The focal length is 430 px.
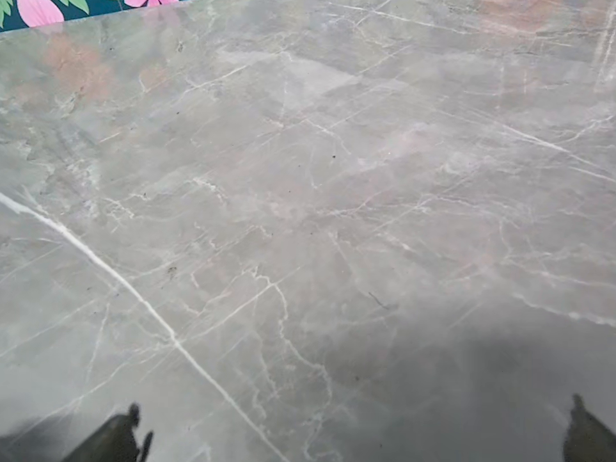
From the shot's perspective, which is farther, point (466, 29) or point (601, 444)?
point (466, 29)

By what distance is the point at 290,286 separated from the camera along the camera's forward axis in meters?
0.212

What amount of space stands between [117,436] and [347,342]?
113 millimetres

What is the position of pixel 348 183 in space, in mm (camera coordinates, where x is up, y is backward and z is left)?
(26, -242, -24)

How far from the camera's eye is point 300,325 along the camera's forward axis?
7.88 inches

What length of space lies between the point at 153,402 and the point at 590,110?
0.272 m

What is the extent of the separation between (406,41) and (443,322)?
20.8cm

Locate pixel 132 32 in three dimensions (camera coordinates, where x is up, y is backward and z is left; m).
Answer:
(0.171, -0.393, 0.159)

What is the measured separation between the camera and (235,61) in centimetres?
33.4

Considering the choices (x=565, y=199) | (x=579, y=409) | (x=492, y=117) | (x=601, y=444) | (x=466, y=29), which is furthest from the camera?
(x=466, y=29)

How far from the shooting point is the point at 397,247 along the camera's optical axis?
213mm

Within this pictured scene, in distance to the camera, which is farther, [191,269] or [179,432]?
[191,269]

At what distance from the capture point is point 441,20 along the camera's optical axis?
0.316 meters

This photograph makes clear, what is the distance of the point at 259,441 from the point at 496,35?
28.5 centimetres

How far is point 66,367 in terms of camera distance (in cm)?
21.1

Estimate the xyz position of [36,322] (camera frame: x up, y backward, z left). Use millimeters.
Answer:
(-41, -229, 134)

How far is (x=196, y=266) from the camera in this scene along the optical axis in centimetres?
23.0

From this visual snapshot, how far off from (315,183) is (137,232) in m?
0.104

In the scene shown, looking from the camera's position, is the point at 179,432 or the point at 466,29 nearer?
the point at 179,432

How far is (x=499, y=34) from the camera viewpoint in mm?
295

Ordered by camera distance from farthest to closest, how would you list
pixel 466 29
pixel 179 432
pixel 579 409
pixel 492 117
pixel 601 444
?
pixel 466 29, pixel 492 117, pixel 179 432, pixel 579 409, pixel 601 444

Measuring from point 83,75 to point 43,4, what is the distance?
4.71 inches

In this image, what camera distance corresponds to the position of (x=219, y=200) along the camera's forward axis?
254 millimetres
